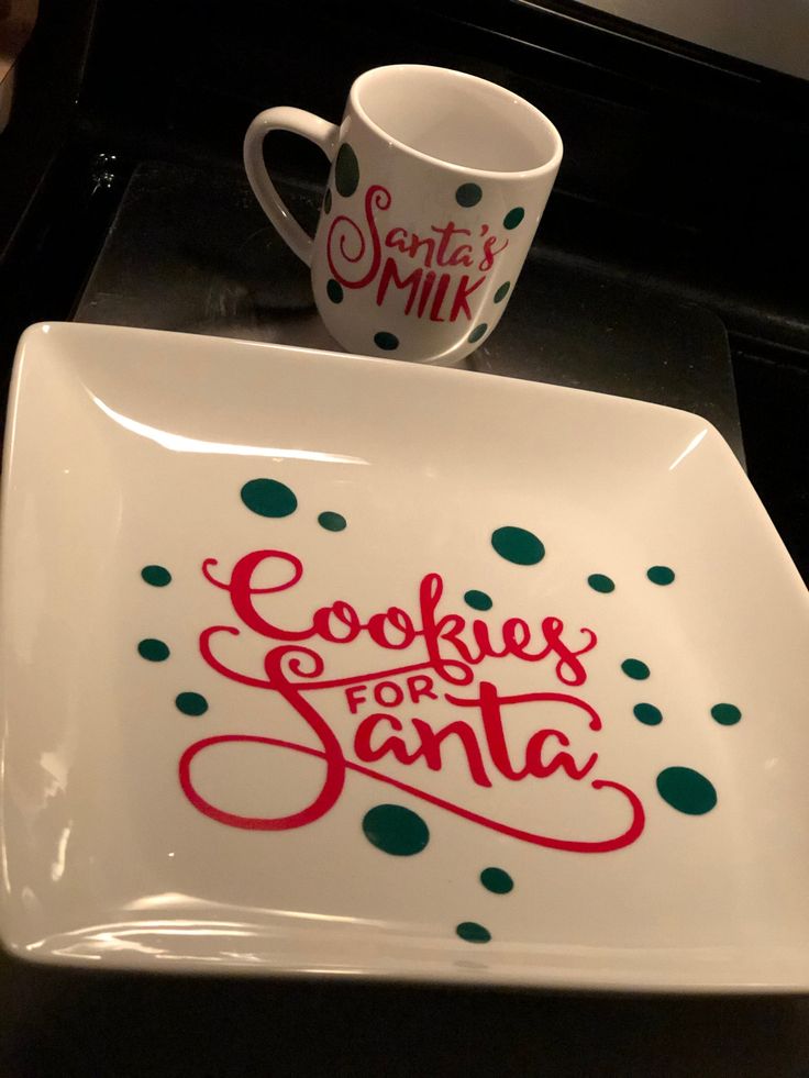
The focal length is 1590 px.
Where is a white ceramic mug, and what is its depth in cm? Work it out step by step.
Location: (418, 208)
Endpoints: (372, 353), (460, 74)
Span in pixels = √((460 − 372)² + (353 − 74)²) = 293 px
Real span ≈ 11.1 cm
Distance from the camera = focal length × real span ÷ span in pixels = 1590 × 11.1 ÷ 293 = 60.2 cm
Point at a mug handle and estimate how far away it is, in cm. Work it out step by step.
Location: (263, 178)
Endpoints: (286, 107), (301, 260)
Span in pixels = √((301 − 286)² + (260 − 107)²) = 154 px
Real span ≈ 6.2 cm
Distance from the camera = focal length × real span ÷ span in pixels = 1590 × 6.2 ÷ 154 = 64.0 cm
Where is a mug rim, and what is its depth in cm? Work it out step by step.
Location: (447, 163)
Endpoints: (351, 88), (560, 158)
Span in pixels = √((560 − 351)² + (158 − 88)²) = 220 px
Real span ≈ 8.0 cm
Distance from the camera = focal length × real span ÷ span in pixels = 1590 × 8.0 ÷ 220 = 57.8 cm
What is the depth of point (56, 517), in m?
0.505
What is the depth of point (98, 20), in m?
0.709
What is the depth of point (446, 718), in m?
0.510
